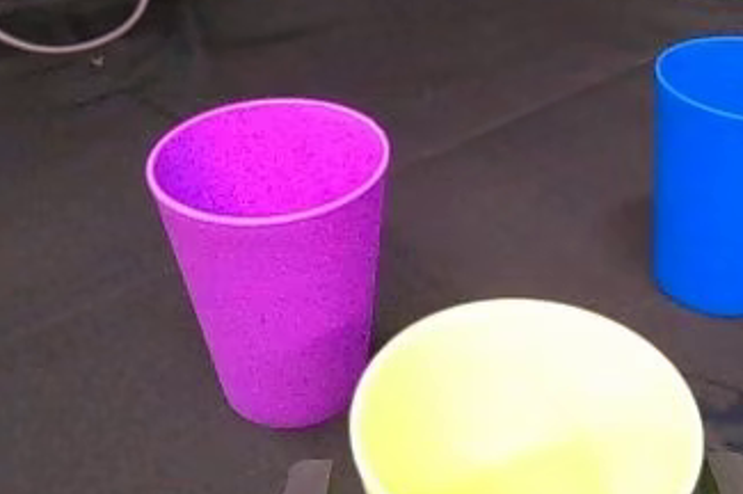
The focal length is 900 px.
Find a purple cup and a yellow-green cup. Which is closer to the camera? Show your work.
Purple cup: pixel (266, 190), depth ≈ 27.3 cm
Yellow-green cup: pixel (526, 435), depth ≈ 18.4 cm
Comparison: 18.4 < 27.3
Closer: yellow-green cup
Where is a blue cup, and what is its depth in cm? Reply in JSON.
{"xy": [723, 236], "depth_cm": 28.8}
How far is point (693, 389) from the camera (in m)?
0.281
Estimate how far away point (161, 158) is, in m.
0.239
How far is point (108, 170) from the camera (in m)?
0.385
